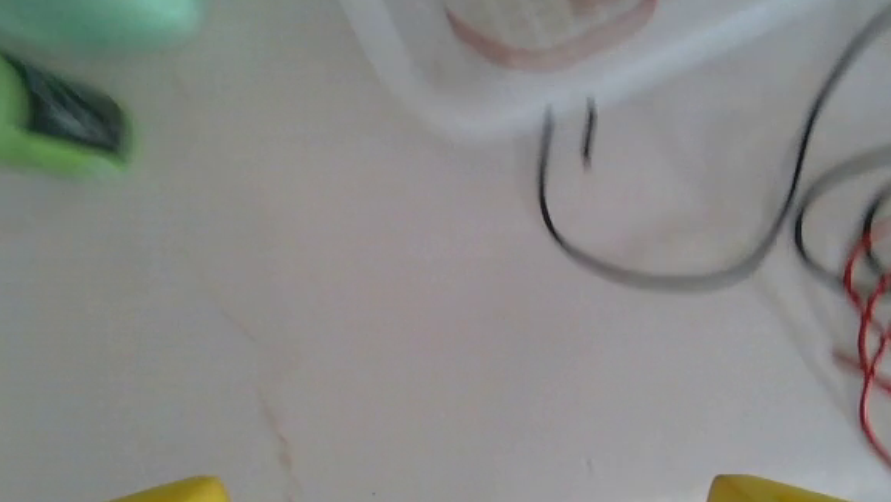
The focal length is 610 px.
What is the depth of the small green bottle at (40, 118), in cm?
28.0
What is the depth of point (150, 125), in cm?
33.5
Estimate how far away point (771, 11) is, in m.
0.205
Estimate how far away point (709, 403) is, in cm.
31.2
